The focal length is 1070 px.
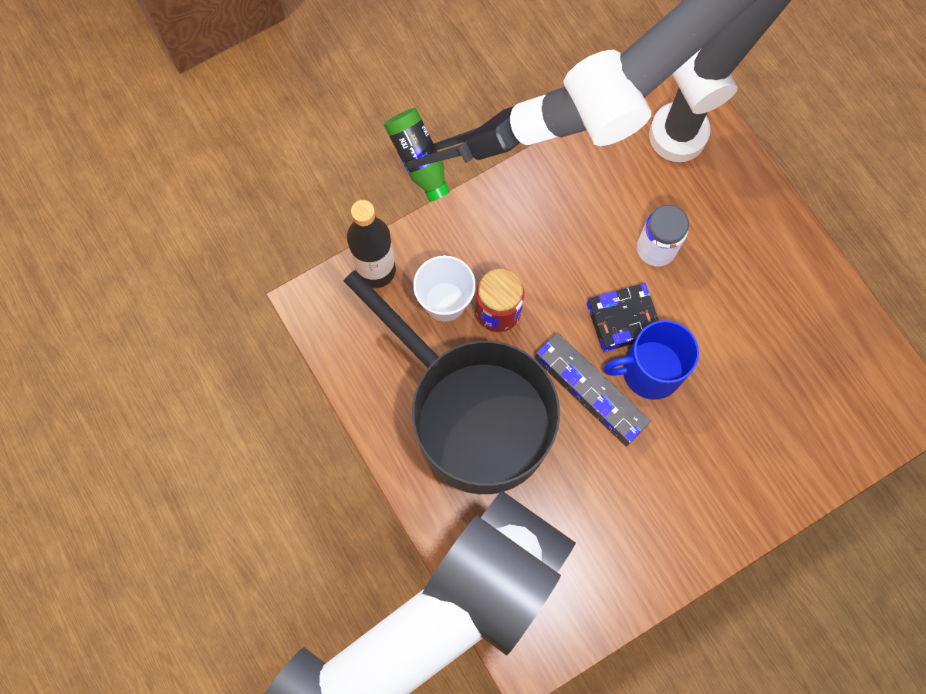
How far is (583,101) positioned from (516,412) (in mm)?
562

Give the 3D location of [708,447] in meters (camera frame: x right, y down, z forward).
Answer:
(0.354, 0.146, 1.549)

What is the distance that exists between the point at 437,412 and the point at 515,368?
12.9cm

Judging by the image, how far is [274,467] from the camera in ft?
7.627

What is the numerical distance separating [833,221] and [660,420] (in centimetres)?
115.3

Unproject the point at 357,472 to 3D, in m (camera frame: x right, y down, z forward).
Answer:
(-0.228, 0.272, 2.323)

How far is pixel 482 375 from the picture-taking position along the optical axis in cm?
157.2

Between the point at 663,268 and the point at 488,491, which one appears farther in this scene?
the point at 663,268

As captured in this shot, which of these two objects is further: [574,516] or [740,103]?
[740,103]

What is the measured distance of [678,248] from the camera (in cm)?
156.5

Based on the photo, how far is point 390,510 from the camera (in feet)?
7.550

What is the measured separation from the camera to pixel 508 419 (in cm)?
155.5

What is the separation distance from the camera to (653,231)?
4.999 feet

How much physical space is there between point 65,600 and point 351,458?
0.664 meters

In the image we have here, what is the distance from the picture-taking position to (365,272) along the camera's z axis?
1547 millimetres

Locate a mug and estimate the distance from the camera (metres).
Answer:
(659, 358), 1.579 metres

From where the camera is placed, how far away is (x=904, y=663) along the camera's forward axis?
7.291 ft
